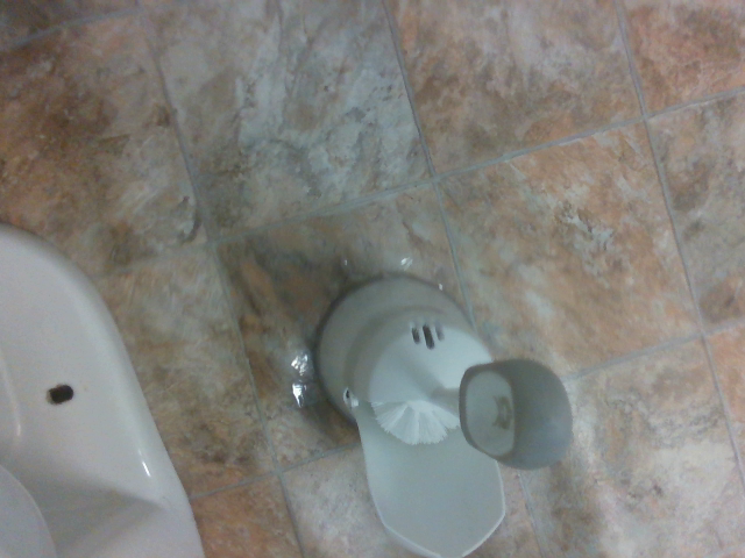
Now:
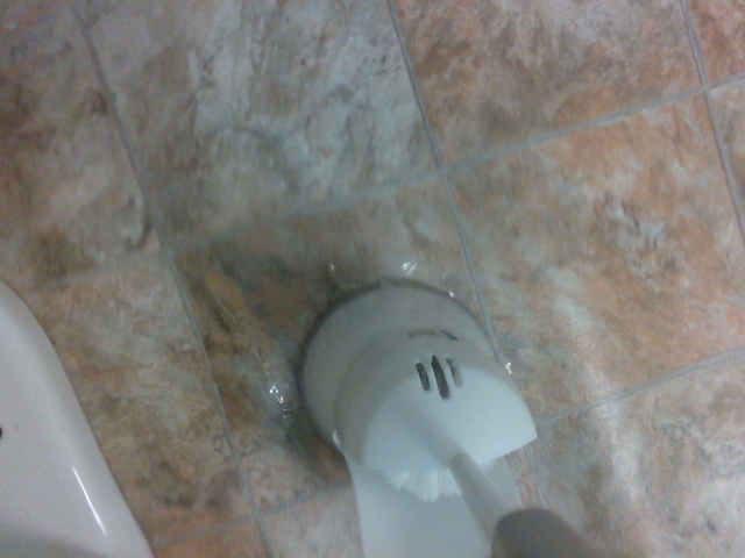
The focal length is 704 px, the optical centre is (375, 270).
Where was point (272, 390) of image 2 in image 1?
[294, 364]
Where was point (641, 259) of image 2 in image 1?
[594, 260]
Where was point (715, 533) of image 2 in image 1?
[661, 495]
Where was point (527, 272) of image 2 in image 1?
[502, 268]
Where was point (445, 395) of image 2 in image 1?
[430, 346]
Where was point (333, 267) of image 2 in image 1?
[346, 262]
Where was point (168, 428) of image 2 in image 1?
[208, 393]
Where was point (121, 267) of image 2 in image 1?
[176, 261]
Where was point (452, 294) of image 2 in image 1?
[441, 287]
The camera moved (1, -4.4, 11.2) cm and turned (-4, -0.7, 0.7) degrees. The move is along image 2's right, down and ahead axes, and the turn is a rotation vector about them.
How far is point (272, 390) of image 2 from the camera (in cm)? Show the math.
In image 1: (294, 364)
Lens distortion: small
Corrected for the turn = (294, 364) rotated by (4, 0.7, -0.7) degrees = (304, 315)
Parallax in y = 315 - 390 = -75 px
Pixels from centre = 315 - 270 = 45 px
Depth = (focal length × move down - pixels from centre × move ahead) / parallax = (704 × (-4.4) - 45 × 11.2) / (-75) = (-3097.6 - 504) / (-75) = -3601.6 / (-75) = 48.0 cm
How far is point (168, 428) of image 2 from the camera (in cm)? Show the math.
In image 1: (208, 393)
Lens distortion: small
Corrected for the turn = (208, 393) rotated by (4, 0.7, -0.7) degrees = (220, 345)
Parallax in y = 345 - 428 = -83 px
Pixels from centre = 345 - 270 = 75 px
Depth = (focal length × move down - pixels from centre × move ahead) / parallax = (704 × (-4.4) - 75 × 11.2) / (-83) = (-3097.6 - 840) / (-83) = -3937.6 / (-83) = 47.4 cm
